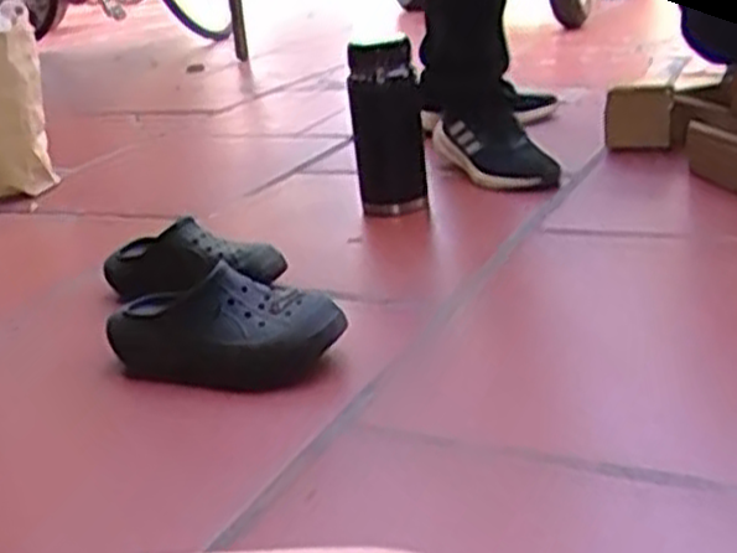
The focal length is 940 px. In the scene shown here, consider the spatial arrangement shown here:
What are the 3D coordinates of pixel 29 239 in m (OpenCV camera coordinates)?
(-0.576, -0.062, 1.576)

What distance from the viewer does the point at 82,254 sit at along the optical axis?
5.100ft

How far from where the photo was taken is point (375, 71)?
130.1cm

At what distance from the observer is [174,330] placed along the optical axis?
0.93 meters

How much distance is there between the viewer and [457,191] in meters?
1.50

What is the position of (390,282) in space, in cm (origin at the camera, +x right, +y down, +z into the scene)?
(3.1, 0.8, 132.0)

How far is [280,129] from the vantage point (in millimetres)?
2443

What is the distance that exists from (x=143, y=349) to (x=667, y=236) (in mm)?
650

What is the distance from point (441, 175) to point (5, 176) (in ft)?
2.71

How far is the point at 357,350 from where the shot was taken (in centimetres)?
109.8

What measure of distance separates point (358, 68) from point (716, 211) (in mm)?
522

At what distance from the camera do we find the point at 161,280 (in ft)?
3.55

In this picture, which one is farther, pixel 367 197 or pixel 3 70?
pixel 3 70

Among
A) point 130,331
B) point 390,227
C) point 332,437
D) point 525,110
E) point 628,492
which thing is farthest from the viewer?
point 525,110

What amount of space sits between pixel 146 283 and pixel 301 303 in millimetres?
291

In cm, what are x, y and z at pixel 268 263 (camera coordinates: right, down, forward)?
(-11.5, -1.5, 107.3)

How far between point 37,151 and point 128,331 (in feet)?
3.17

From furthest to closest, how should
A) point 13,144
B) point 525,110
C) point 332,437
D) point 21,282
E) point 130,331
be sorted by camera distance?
point 525,110, point 13,144, point 21,282, point 130,331, point 332,437

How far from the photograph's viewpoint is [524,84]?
226.4 centimetres

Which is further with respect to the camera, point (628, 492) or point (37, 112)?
point (37, 112)

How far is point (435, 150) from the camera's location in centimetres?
160.0

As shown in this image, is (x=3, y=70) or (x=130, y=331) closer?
(x=130, y=331)

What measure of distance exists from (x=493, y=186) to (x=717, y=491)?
0.90 m
